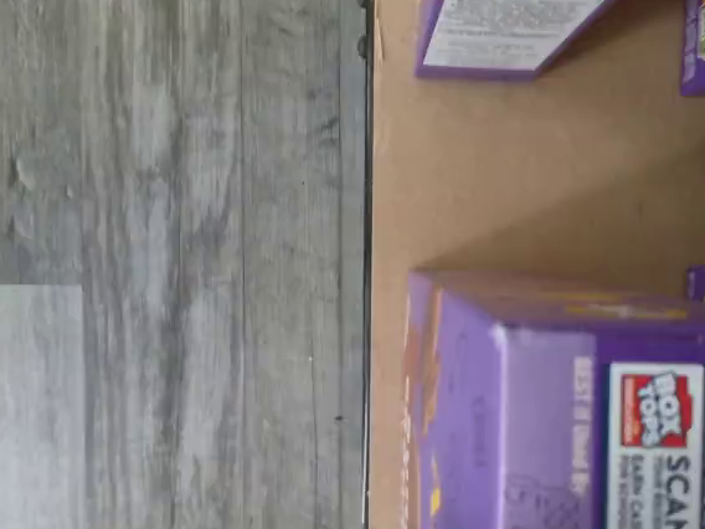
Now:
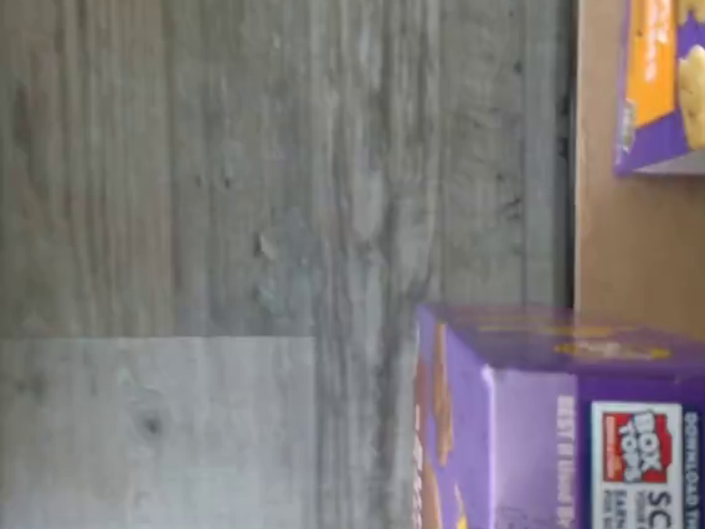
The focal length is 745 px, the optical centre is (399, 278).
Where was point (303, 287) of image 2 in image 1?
[70, 223]
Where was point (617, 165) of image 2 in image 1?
[415, 61]
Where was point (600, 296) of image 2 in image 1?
[398, 224]
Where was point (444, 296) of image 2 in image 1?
[245, 236]
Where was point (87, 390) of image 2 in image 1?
out of view
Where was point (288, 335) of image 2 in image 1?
[51, 283]
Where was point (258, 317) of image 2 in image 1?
[13, 260]
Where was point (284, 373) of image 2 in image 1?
[47, 327]
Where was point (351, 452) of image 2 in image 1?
[130, 424]
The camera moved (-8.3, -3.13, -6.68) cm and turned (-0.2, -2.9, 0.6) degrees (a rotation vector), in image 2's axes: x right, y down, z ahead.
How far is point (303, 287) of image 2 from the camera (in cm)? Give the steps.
Same point in image 1: (70, 223)
Lens distortion: small
Without the rotation = (70, 223) rotated by (0.2, 2.9, -0.6) degrees = (113, 225)
Parallax in x = 113 − 303 = -190 px
Pixels from centre = 113 − 399 = -286 px
Depth = (focal length × move right − pixels from centre × move ahead) ÷ parallax = (745 × (-8.3) − (-286) × (-6.68)) ÷ (-190) = (-6183.5 − 1910.48) ÷ (-190) = -8093.98 ÷ (-190) = 42.6 cm
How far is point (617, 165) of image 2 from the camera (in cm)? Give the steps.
Same point in image 1: (415, 61)
Lens distortion: small
Without the rotation = (415, 61) rotated by (0.2, 2.9, -0.6) degrees = (451, 57)
Parallax in x = 451 − 617 = -166 px
Pixels from centre = 451 − 399 = 52 px
Depth = (focal length × move right − pixels from centre × move ahead) ÷ parallax = (745 × (-8.3) − 52 × (-6.68)) ÷ (-166) = (-6183.5 − (-347.36)) ÷ (-166) = -5836.14 ÷ (-166) = 35.2 cm
